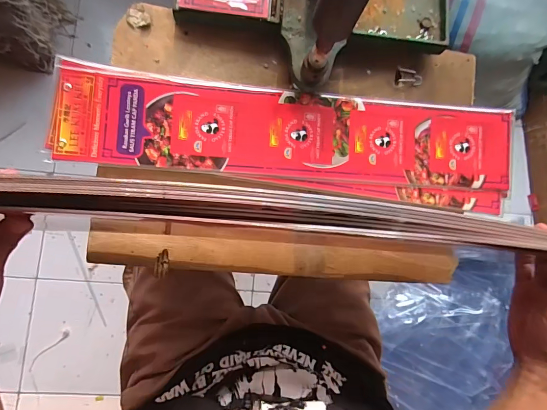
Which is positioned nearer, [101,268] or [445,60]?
[445,60]

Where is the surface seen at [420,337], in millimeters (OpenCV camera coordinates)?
(443, 398, 1075)

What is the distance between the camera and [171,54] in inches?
17.38

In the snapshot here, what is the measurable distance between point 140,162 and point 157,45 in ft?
0.50

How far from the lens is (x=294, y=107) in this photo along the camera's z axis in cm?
43.9

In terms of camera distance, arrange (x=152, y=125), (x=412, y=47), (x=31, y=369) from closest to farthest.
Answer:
(x=152, y=125) → (x=412, y=47) → (x=31, y=369)

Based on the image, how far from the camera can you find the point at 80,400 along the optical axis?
3.389ft

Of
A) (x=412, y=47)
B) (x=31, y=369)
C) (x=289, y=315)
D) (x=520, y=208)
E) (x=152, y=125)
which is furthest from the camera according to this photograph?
(x=520, y=208)

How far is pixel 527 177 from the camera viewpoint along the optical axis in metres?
1.27

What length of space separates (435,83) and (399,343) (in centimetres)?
84.3

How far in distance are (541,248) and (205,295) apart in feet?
1.36

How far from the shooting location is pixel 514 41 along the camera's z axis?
103.4 centimetres

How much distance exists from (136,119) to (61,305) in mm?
871

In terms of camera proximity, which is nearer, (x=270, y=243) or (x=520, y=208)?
(x=270, y=243)

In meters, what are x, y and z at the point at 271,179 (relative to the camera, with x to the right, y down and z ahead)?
(-0.002, -0.031, 0.430)

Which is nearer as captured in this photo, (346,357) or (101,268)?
(346,357)

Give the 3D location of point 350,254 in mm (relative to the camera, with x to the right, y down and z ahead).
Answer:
(96, 62, 446)

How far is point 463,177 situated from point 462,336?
813 mm

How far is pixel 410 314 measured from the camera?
107.9cm

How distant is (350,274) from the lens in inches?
17.64

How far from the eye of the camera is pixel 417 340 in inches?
42.34

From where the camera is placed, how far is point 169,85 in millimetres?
418

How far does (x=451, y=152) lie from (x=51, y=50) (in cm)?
114.1
